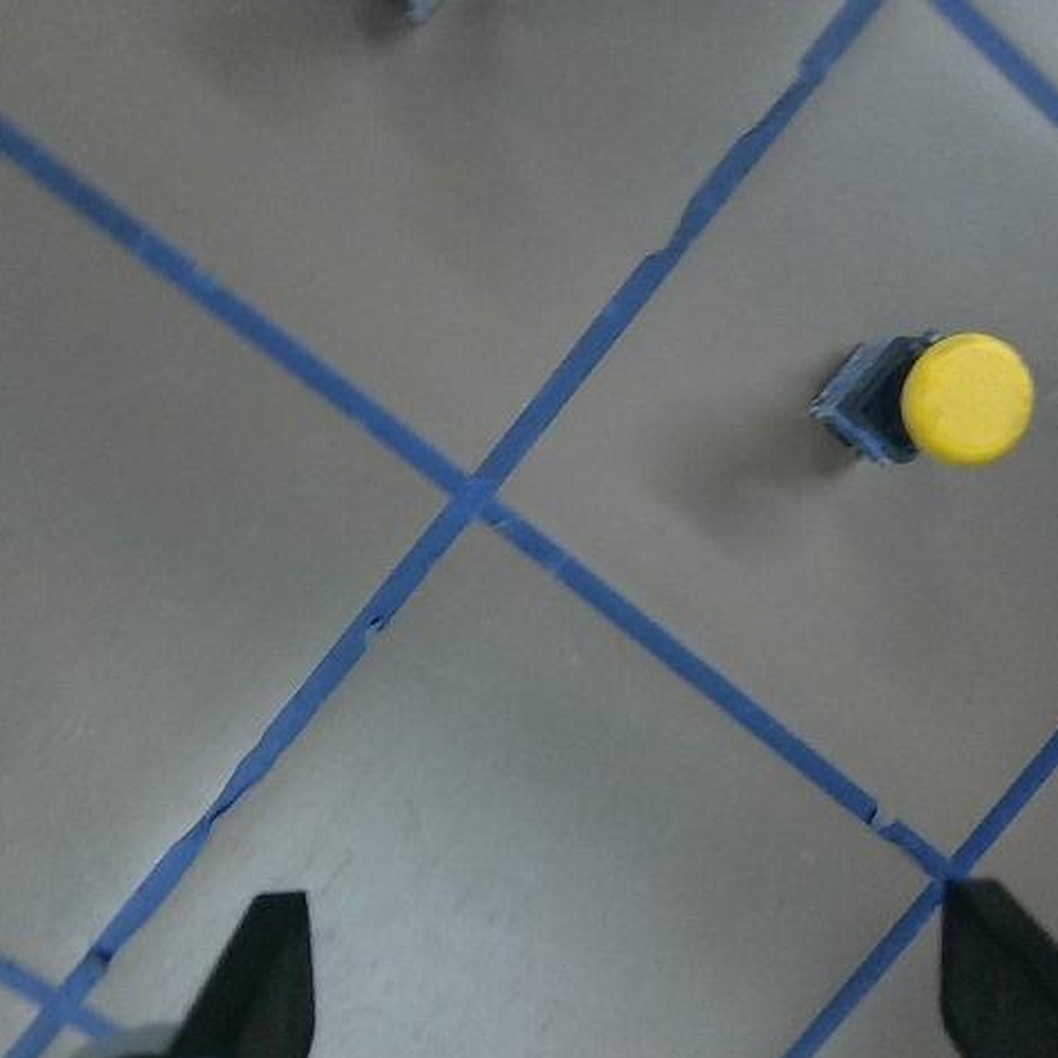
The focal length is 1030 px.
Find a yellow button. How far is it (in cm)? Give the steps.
Location: (967, 400)
Edges: (939, 458), (997, 341)
Span in the image = √((997 - 939)² + (458 - 341)²) = 131 px
Real span ≈ 3.7 cm
Depth = focal length × real span / span in the image = 1030 × 3.7 / 131 = 29.1 cm
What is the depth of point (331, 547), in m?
0.359
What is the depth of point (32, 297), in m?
0.336
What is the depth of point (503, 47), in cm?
34.4
